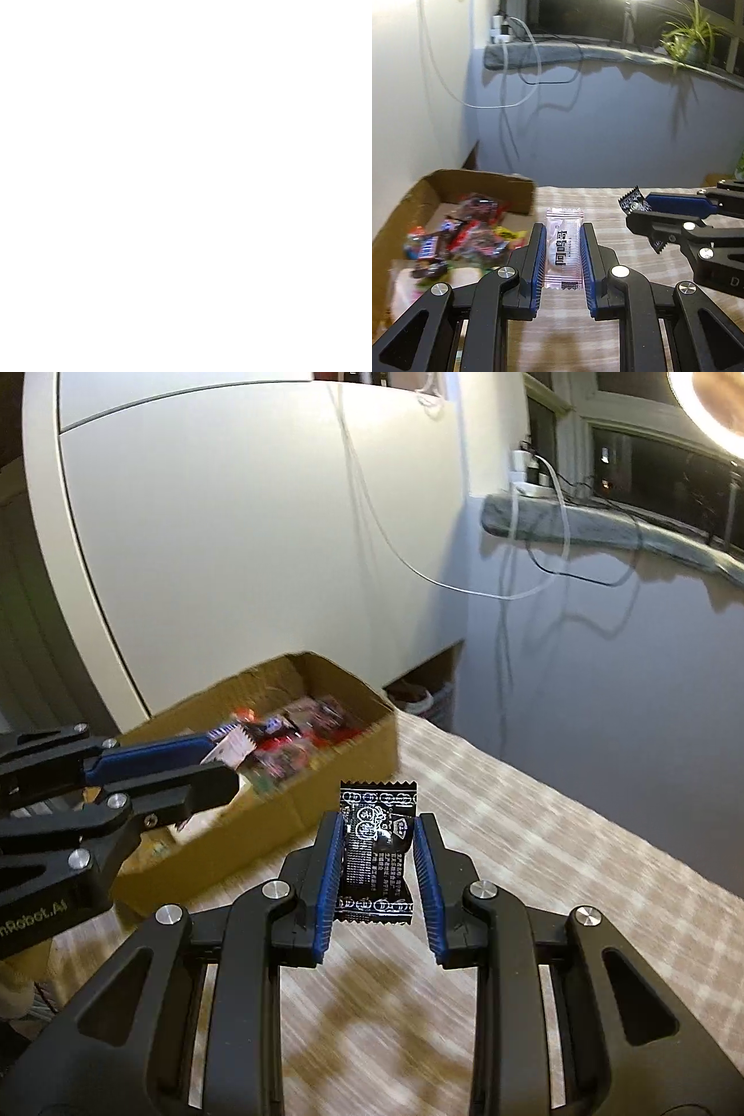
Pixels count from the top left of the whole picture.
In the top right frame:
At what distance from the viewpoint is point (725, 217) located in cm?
31.2

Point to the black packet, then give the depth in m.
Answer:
(634, 202), 0.161 m

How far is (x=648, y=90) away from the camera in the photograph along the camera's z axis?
630 millimetres

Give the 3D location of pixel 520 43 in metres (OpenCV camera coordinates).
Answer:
(-0.116, -0.431, 0.563)

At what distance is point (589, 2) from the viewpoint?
39.62 inches

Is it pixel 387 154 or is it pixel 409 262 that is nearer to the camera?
pixel 409 262

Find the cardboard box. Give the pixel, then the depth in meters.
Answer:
(388, 250), 0.196 meters

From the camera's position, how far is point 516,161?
0.81 meters

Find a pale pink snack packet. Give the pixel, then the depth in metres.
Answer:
[563,250], 0.114 metres

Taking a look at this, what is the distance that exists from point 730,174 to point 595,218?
3.055 ft

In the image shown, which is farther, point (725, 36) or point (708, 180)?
point (725, 36)

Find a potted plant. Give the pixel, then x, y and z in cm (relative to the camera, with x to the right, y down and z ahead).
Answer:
(693, 39), at (44.4, -47.4, 50.2)

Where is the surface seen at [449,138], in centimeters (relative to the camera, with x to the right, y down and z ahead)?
(-28.3, -12.0, 51.4)

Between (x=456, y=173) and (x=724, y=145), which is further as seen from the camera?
(x=724, y=145)

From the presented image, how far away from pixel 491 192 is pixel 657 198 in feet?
0.71

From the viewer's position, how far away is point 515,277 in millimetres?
78

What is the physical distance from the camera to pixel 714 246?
9.4cm

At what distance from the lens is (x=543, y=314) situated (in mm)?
204

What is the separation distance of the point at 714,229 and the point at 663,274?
0.17m

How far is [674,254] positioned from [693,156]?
0.68 m

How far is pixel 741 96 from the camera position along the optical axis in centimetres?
59.5
